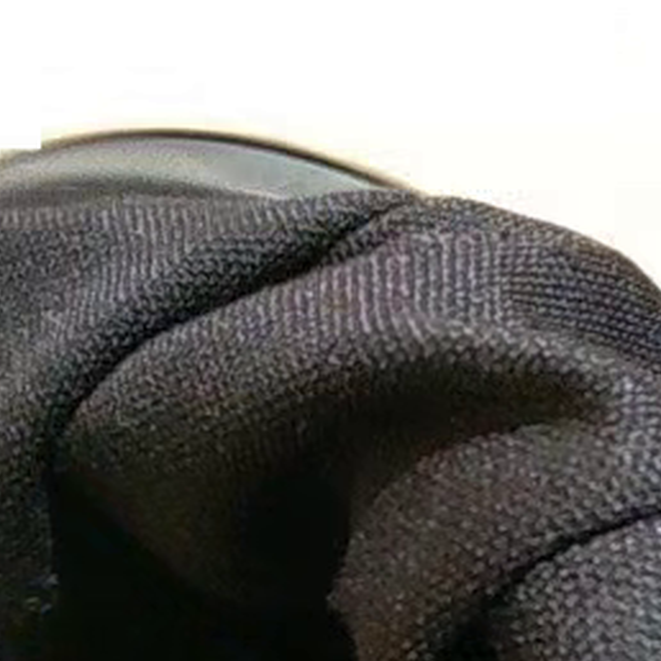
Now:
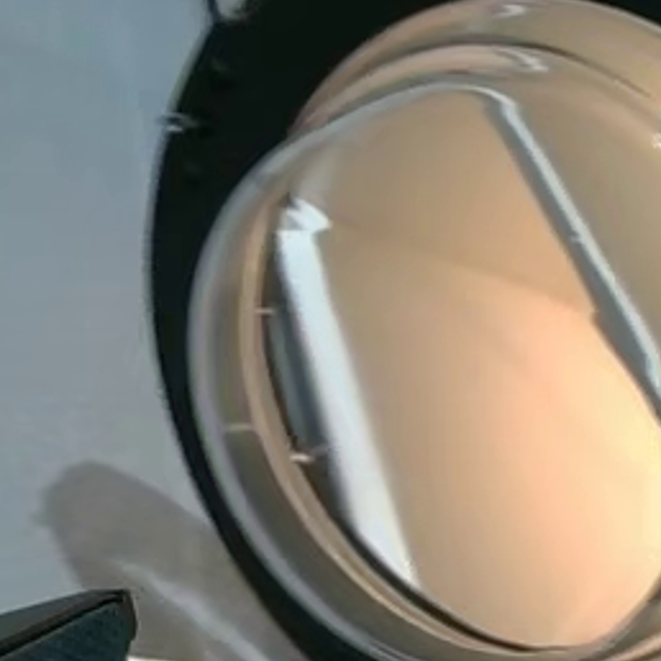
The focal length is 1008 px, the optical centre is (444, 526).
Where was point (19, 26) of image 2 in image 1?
out of view
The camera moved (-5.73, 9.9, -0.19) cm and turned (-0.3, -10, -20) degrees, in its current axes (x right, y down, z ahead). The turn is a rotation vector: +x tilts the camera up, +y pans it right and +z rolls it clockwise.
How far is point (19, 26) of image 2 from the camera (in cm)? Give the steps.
Match in image 1: out of view, so can't triangulate
Depth ~ 127.1 cm
